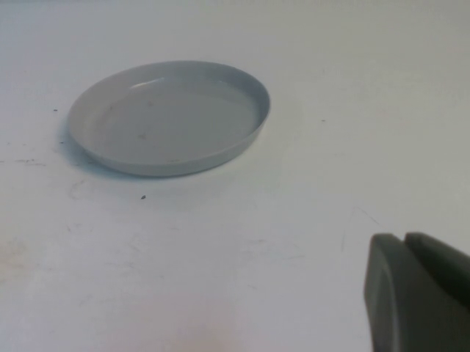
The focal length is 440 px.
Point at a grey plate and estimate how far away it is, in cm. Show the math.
Pixel: (250, 125)
Edge pixels: (66, 125), (268, 113)
Apparent size = √((268 − 66)² + (125 − 113)²) = 202 px
Real size ≈ 18.2 cm
Depth = focal length × real size ÷ apparent size = 440 × 18.2 ÷ 202 = 39.6 cm
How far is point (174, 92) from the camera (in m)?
0.461
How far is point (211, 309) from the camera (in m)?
0.266
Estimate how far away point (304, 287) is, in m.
0.277
